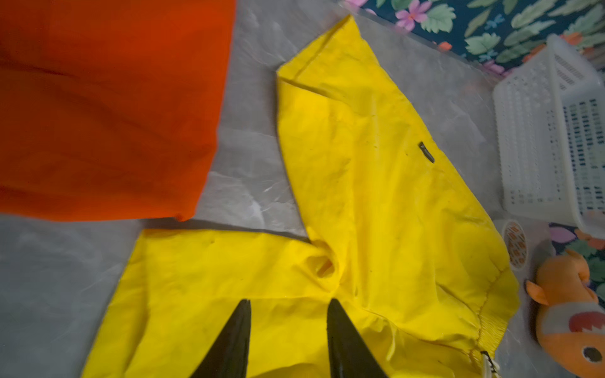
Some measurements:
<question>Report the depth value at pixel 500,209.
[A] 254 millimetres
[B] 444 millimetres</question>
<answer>B</answer>
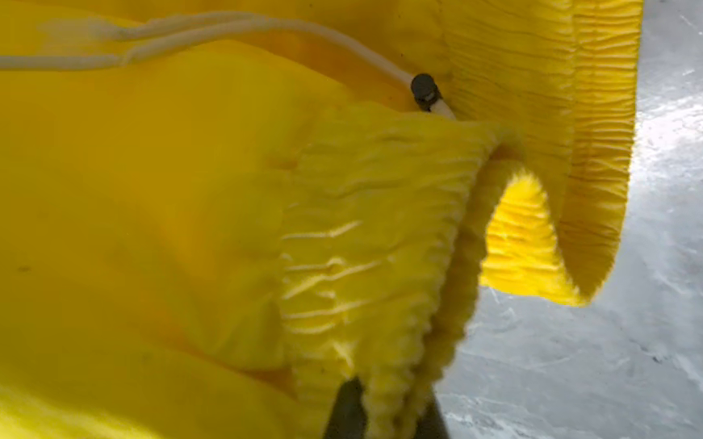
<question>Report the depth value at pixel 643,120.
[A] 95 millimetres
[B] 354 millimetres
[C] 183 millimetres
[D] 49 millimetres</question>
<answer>C</answer>
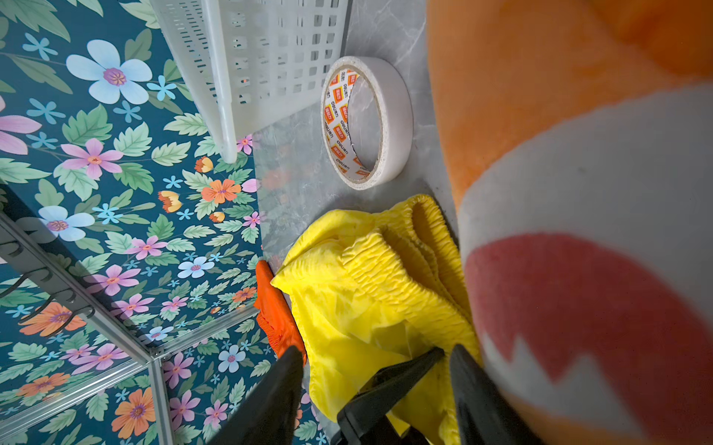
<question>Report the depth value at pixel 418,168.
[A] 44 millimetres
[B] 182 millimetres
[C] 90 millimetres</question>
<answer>B</answer>
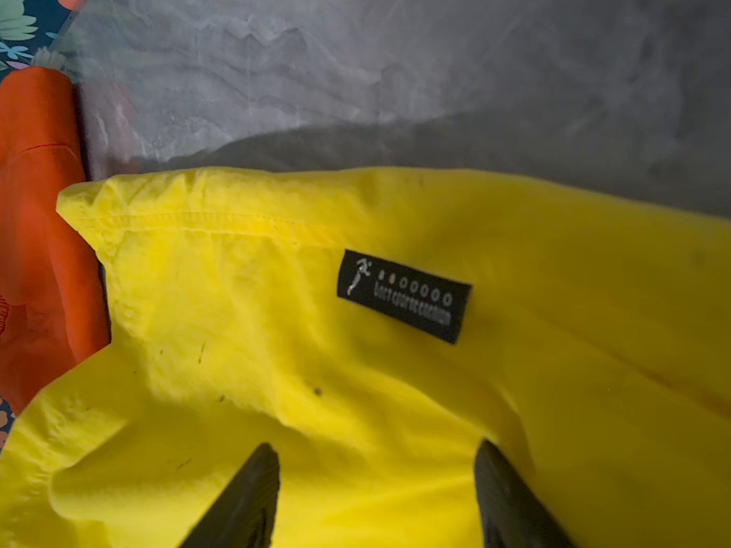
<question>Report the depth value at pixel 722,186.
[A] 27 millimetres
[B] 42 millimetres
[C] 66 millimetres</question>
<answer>C</answer>
